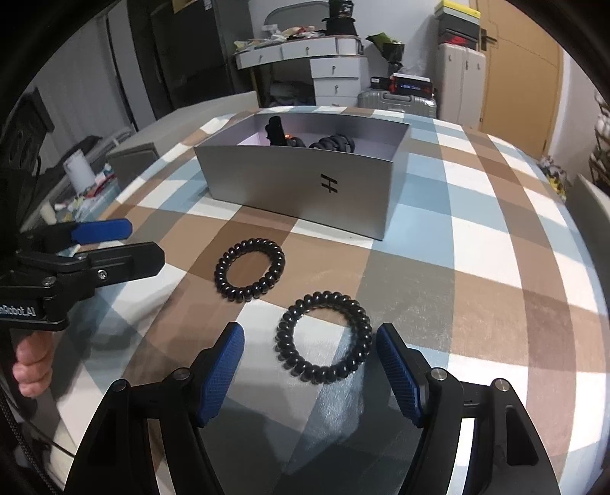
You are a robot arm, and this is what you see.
Need to know how much deeper pixel (244, 134) is than pixel (259, 463).
5.9 in
How far from the camera would you say pixel (447, 232) is?
6.5 in
Which has the larger depth value, pixel (230, 409) or pixel (226, 303)?
pixel (226, 303)
